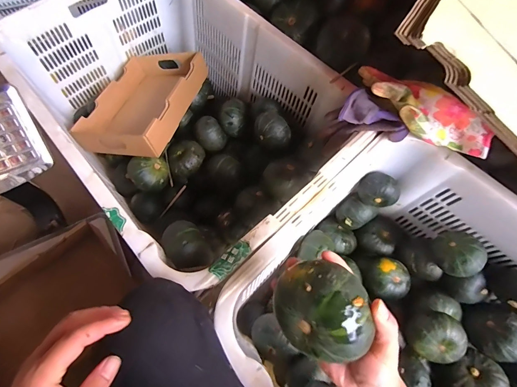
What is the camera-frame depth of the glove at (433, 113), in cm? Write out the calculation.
Edges: (358, 73), (492, 139)
Real size across the line of sight: about 23.1 cm
Apparent size = sqrt((492 - 358)^2 + (139 - 73)^2) = 149 px
Focal length: about 310 px
Distance from the camera = focal length * real size / apparent size = 310 * 23.1 / 149 = 48.1 cm
